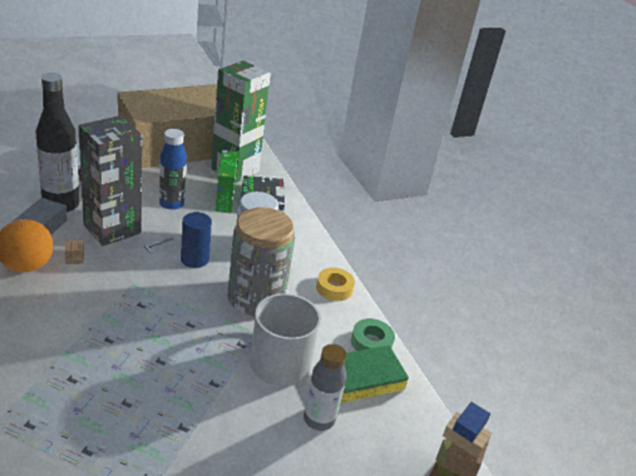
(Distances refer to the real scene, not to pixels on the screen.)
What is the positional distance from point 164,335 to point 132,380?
90mm

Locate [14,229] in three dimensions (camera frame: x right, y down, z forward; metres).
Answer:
(-0.434, -0.012, 1.040)

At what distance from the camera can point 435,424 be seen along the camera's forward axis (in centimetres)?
96.2

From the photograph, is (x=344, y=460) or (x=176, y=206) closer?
(x=344, y=460)

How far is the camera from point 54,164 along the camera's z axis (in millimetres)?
1144

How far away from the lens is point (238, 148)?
1303mm

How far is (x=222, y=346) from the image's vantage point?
1.016 meters

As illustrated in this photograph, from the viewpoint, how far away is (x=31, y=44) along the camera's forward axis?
5.553 ft

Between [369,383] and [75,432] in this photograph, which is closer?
[75,432]

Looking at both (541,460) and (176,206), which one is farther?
(541,460)

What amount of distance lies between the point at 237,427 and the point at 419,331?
1.556m

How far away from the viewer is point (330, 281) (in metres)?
1.159

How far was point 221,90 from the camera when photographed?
4.164 ft

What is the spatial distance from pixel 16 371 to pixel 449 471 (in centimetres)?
54.9

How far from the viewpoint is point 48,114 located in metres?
1.107

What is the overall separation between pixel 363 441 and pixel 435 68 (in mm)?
2007

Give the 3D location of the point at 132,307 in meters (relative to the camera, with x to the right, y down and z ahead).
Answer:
(-0.267, 0.100, 1.051)

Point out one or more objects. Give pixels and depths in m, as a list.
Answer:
- cube [74,252]: 1.094 m
- mug [280,352]: 0.938 m
- bottle [325,388]: 0.880 m
